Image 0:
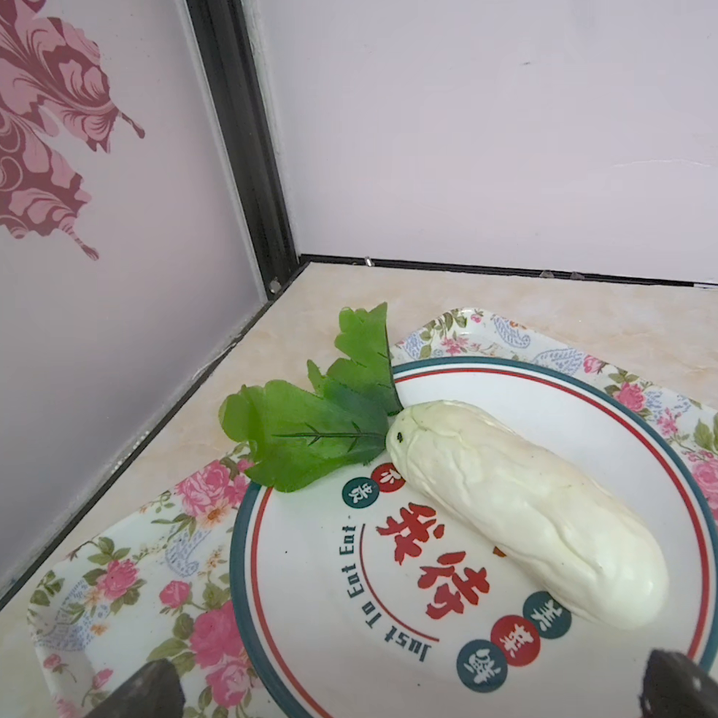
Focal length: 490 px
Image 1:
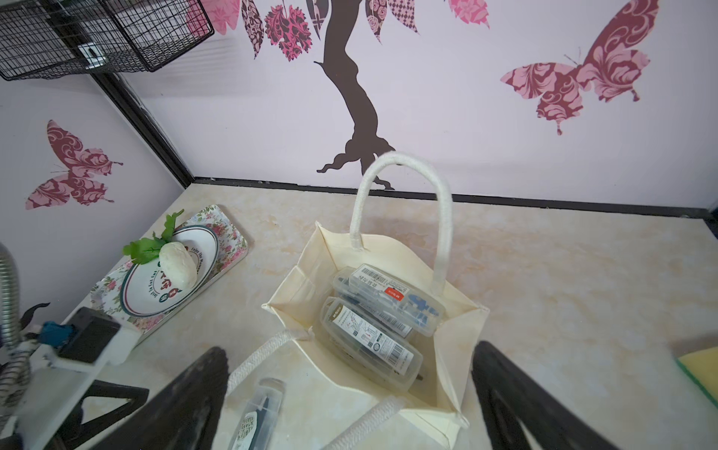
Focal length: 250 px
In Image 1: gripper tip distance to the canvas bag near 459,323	18.2 cm
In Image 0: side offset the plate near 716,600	Right: 11.1 cm
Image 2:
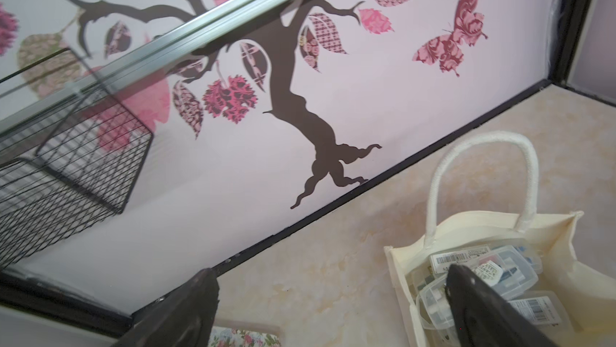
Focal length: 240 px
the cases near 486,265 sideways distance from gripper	Right: 19.3 cm
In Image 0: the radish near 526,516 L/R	Right
